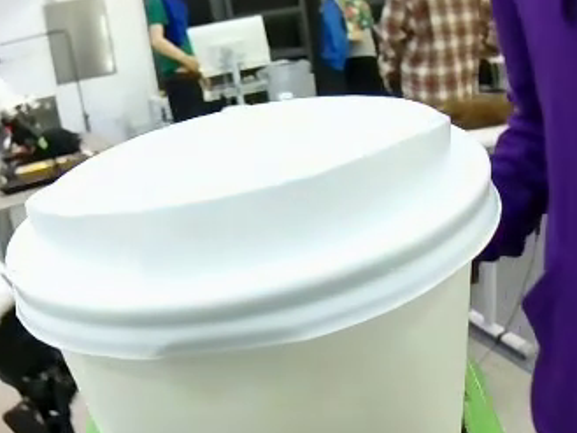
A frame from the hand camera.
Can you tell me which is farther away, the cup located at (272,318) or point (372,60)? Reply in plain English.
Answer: Of the two, the cup located at (272,318) and point (372,60), the farther is point (372,60).
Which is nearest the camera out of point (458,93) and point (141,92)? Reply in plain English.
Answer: Of point (458,93) and point (141,92), the lower depth value goes to point (458,93).
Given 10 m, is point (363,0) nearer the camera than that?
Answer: yes
